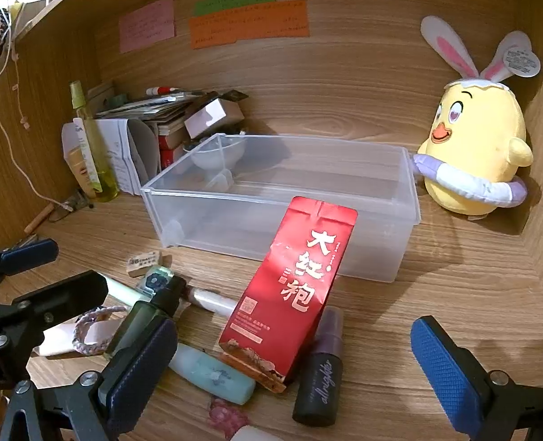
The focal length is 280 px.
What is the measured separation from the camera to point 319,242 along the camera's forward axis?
0.188 m

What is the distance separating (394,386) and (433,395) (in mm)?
31

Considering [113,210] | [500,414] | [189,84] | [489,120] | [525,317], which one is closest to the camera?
[500,414]

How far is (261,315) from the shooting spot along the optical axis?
177 mm

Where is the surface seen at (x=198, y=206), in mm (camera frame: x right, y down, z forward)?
(-68, -14, 251)

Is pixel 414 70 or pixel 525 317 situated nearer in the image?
pixel 525 317

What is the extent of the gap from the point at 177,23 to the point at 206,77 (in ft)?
0.419

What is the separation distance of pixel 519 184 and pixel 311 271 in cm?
26.3

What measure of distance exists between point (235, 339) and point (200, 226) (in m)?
0.129

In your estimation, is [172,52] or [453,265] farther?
[172,52]

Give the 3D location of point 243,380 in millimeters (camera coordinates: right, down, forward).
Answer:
(-20, 104, 159)

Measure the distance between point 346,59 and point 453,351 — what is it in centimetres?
41.2

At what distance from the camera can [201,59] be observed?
0.424 metres

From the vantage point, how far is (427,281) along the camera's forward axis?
0.227 metres

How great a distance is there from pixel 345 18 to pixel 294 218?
334 millimetres

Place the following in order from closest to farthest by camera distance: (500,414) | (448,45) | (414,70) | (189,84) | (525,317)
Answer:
(500,414), (525,317), (448,45), (414,70), (189,84)

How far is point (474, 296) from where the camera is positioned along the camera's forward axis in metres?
0.200

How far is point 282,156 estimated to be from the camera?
366 mm

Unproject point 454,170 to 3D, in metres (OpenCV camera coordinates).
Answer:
(0.189, -0.057, 0.241)

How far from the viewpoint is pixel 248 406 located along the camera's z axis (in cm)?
15.6

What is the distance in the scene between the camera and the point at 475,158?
0.760 ft

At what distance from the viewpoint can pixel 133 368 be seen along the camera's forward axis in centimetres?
7.0

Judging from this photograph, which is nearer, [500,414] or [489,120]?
[500,414]
